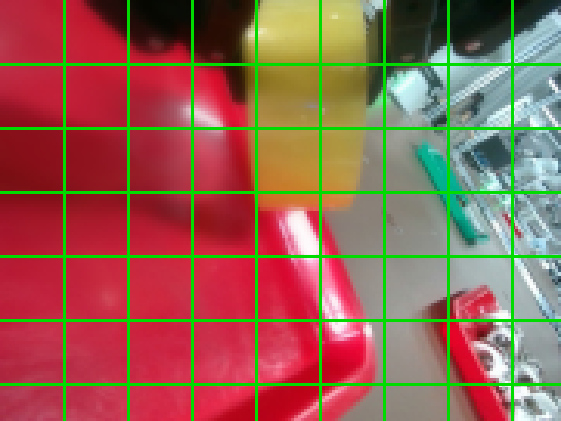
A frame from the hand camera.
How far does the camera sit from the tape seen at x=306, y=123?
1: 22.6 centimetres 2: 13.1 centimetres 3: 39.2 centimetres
2
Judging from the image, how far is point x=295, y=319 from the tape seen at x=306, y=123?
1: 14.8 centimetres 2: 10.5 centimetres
1
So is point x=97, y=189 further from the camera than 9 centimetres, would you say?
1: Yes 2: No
1
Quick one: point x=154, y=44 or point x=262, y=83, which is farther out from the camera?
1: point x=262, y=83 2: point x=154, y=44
1
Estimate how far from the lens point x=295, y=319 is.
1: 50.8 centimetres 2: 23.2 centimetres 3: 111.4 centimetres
2
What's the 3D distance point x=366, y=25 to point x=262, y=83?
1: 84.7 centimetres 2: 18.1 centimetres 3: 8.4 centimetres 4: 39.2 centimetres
3
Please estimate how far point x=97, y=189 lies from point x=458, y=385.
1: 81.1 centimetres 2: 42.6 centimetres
2
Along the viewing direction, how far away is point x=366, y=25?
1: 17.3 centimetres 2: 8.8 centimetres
1
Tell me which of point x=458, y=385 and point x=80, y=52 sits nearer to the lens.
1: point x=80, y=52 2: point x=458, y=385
1
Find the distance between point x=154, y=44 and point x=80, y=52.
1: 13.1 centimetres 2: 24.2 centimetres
1
